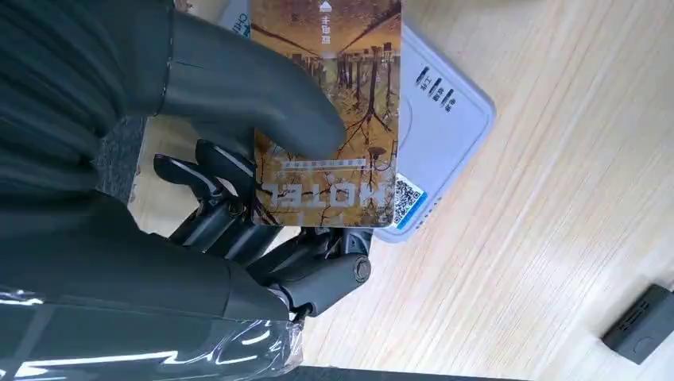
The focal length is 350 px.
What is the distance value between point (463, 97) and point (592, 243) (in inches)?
6.90

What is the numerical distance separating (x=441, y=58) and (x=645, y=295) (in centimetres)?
30.6

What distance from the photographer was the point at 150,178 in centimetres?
16.8

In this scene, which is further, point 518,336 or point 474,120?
point 518,336

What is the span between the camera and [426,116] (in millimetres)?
156

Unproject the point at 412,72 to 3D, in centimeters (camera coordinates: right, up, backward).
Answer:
(3.2, 5.2, -14.6)

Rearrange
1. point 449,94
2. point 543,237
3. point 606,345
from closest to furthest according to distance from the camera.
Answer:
point 449,94 < point 543,237 < point 606,345

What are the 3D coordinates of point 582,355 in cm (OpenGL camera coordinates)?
(22.5, -14.9, -31.2)

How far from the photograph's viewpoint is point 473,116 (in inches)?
6.33

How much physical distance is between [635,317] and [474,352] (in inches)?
6.36

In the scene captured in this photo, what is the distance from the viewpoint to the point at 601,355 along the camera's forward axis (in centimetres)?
32.0

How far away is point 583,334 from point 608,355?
0.06 metres

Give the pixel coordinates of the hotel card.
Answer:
[362,119]

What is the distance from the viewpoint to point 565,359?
1.003 ft

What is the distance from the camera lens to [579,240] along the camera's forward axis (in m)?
0.24

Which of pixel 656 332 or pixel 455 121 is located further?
pixel 656 332

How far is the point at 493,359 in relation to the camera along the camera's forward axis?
272 millimetres

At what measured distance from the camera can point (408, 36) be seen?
0.14 meters
